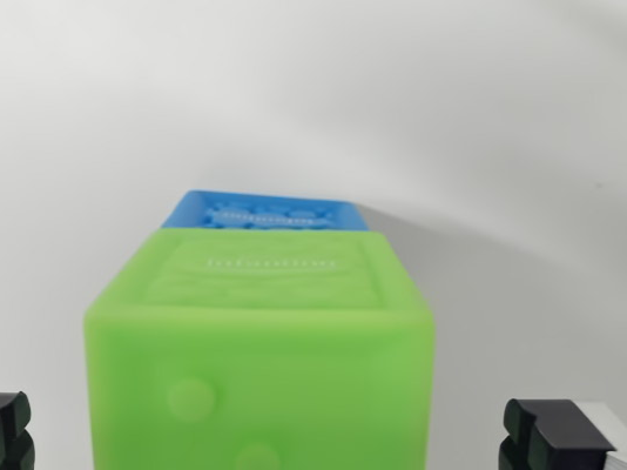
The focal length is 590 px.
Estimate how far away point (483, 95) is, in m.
0.18
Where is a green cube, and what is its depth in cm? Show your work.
Pixel: (261, 360)
Endpoints: (89, 382), (430, 382)
Size in the image = 430 − 89 = 341 px
Actual size ≈ 5.2 cm
Depth = focal length × actual size / size in the image = 590 × 5.2 / 341 = 9.0 cm
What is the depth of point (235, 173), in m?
0.19
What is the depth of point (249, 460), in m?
0.09
